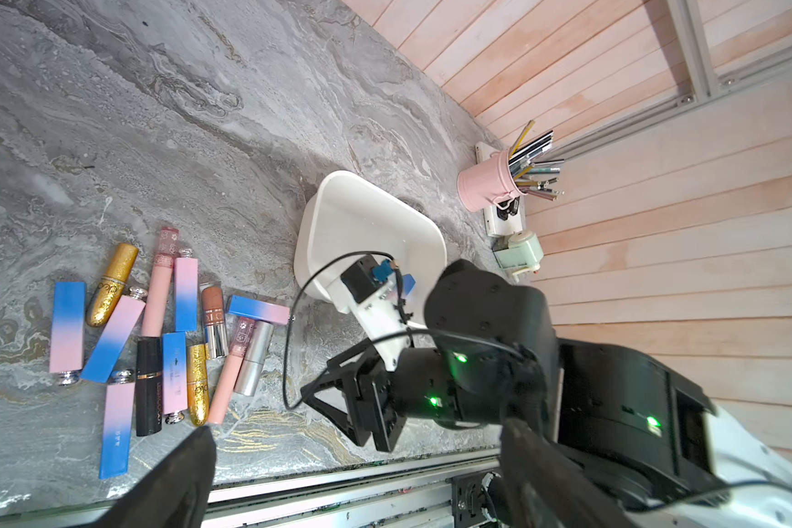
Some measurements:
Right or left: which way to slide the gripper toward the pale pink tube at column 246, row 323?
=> The pale pink tube at column 246, row 323? left.
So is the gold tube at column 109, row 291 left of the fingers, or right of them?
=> Confirmed: left.
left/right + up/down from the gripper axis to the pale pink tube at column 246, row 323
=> Go 13 cm to the left and 13 cm down.
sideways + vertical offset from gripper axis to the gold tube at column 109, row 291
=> The sideways and vertical offset from the gripper's axis to the gold tube at column 109, row 291 is 22 cm to the left and 6 cm down.
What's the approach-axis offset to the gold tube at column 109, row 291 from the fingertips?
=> 17 cm.
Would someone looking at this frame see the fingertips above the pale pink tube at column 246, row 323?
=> No.
